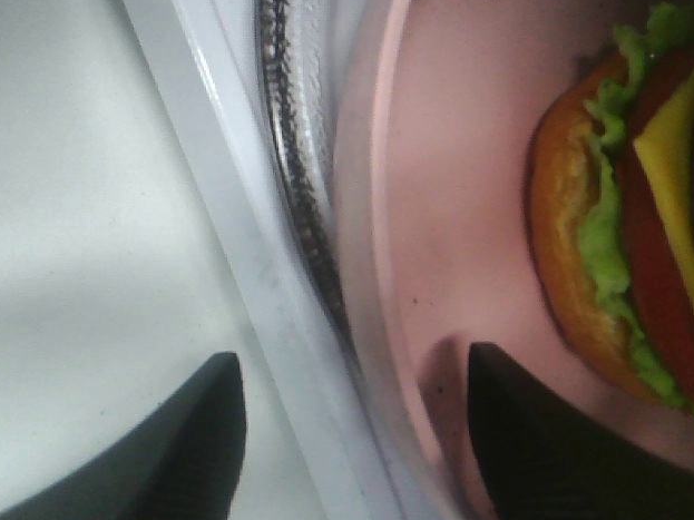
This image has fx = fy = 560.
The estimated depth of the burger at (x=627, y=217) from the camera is 13 cm.
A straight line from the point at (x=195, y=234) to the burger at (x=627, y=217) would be 11 cm long.
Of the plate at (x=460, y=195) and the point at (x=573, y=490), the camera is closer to the point at (x=573, y=490).
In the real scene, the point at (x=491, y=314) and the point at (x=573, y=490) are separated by 7 cm, point to point.
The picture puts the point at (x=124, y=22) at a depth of 14 cm.
